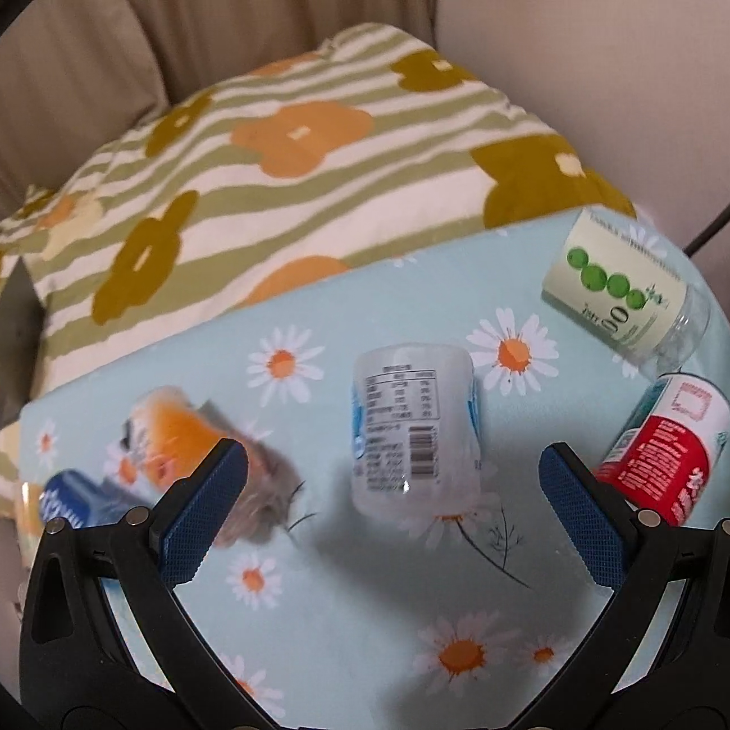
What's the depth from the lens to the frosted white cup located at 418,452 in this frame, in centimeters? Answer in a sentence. Relative to the camera, the frosted white cup located at 418,452 sits at a depth of 13.3 centimeters.
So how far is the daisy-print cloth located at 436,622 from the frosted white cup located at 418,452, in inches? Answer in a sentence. distance from the daisy-print cloth located at 436,622 to the frosted white cup located at 418,452 is roughly 4.6 inches
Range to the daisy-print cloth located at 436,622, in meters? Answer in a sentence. Along the camera's viewing axis, the daisy-print cloth located at 436,622 is 0.148 meters out.
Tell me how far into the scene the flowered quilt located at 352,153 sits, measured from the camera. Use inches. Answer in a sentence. From the viewpoint of this photo, the flowered quilt located at 352,153 is 22.2 inches away.
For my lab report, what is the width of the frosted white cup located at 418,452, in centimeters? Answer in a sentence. To fit around the frosted white cup located at 418,452, the fingers should spread 5.5 centimeters.
